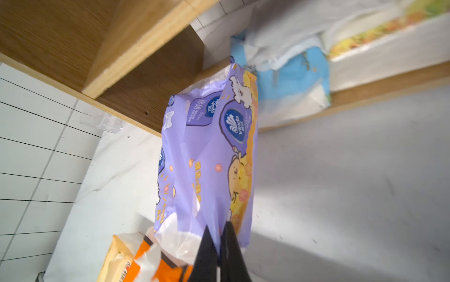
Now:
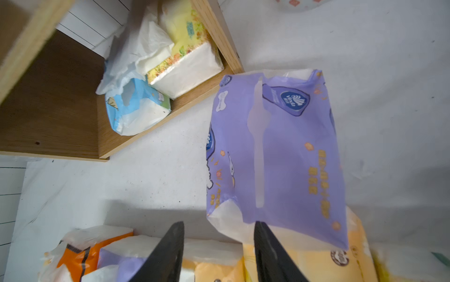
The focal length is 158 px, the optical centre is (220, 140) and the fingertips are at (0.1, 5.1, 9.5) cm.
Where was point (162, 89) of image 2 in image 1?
[334, 73]
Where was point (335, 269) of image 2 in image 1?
out of view
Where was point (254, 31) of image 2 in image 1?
out of view
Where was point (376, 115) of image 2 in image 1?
out of view
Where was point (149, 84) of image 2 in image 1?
[329, 61]
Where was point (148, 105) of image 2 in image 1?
[314, 90]
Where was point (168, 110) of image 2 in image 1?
[327, 104]
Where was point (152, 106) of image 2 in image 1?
[312, 95]
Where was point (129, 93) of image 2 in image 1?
[281, 72]
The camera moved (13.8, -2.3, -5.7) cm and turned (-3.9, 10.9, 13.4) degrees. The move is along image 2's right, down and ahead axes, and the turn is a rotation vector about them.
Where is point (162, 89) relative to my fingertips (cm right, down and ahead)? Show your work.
Match in image 1: (334, 73)
Lens distortion: small
Corrected for the turn = (334, 73) rotated by (3.9, -10.9, -13.4) degrees = (279, 48)
Shift in x = 279 - 162 = 117 px
Pixels from centre = 279 - 220 = 59 px
Depth = (focal length * move right - pixels from centre * move ahead) / shift = (158 * 13.8 - 59 * (-5.7)) / 117 = (2180.4 - (-336.3)) / 117 = 2516.7 / 117 = 21.5 cm
Right of the camera ~ -7.9 cm
Down from the camera ~ -6.5 cm
Offset = (right, down, depth) - fingertips = (-7.9, -6.5, 21.5) - (0.1, 5.1, 9.5) = (-8.0, -11.6, 12.0) cm
If I closed now, would that point be between the fingertips? no
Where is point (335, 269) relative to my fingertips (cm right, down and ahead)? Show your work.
Match in image 1: out of view, so can't triangulate
Estimated depth ~ 11.1 cm
Right of the camera ~ 8.1 cm
Down from the camera ~ 8.4 cm
Offset = (right, down, depth) - fingertips = (8.1, 8.4, 11.1) - (0.1, 5.1, 9.5) = (8.0, 3.3, 1.6) cm
If I closed now, would that point be between the fingertips? no
